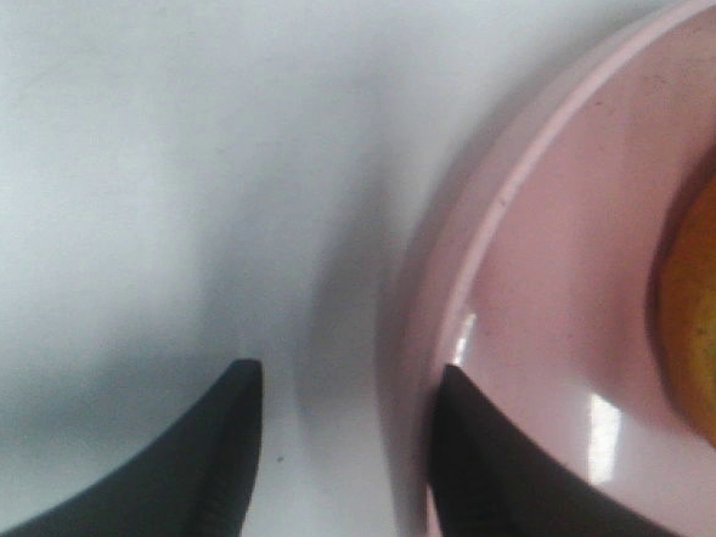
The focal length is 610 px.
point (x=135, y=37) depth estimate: 4.1 in.
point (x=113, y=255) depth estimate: 4.2 in.
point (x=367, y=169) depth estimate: 4.7 in.
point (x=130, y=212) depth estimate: 4.3 in.
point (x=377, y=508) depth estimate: 5.4 in.
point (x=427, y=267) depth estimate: 5.2 in.
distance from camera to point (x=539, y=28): 5.2 in.
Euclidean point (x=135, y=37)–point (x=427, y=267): 2.8 in.
